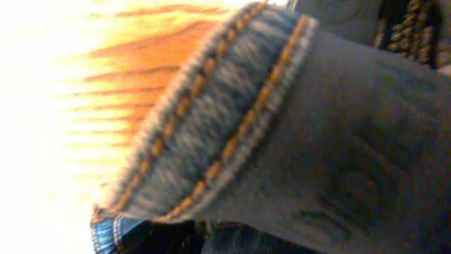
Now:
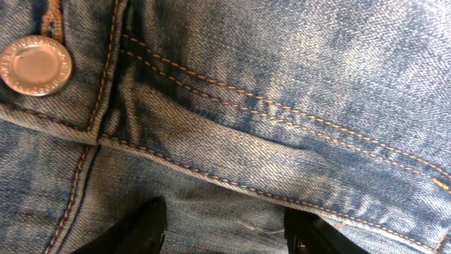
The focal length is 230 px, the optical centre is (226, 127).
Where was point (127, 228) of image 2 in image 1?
on the gripper
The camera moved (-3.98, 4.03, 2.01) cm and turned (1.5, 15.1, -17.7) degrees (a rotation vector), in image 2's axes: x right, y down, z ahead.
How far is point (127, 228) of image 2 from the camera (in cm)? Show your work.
Match in image 1: it moves with the camera, so can't triangulate
Depth by eye ≈ 6.5 cm
